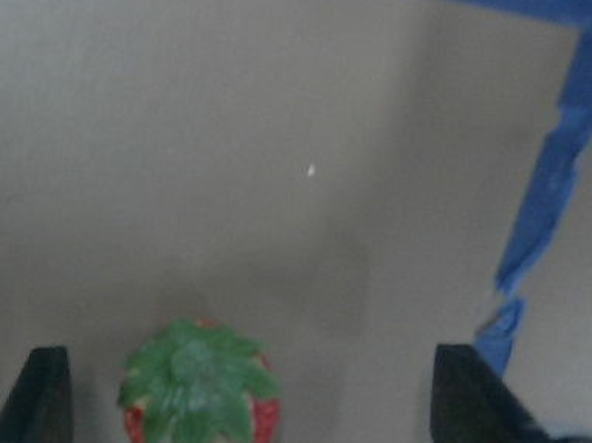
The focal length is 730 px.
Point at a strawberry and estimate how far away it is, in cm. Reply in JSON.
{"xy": [197, 398], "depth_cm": 13.4}
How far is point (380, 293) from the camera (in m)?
0.158
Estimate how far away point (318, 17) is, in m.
0.141
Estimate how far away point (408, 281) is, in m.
0.158
